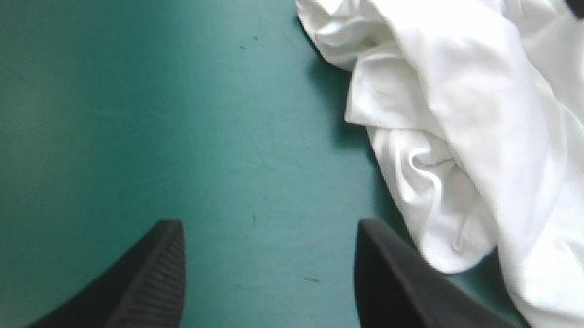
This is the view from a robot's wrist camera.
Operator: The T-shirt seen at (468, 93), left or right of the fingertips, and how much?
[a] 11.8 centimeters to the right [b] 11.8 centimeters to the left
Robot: a
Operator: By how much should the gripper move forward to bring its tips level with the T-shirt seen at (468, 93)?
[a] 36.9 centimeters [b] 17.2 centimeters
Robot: b
